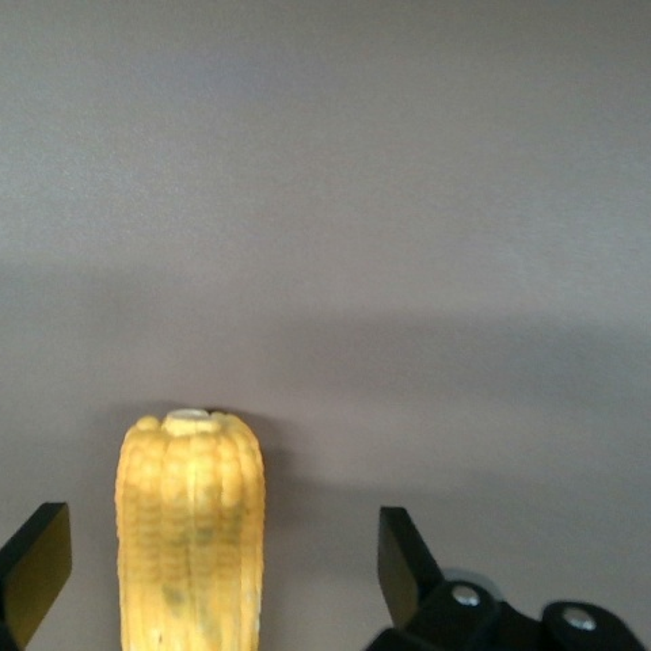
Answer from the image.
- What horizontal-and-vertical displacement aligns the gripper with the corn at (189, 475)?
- 0.012 meters left, 0.015 meters up
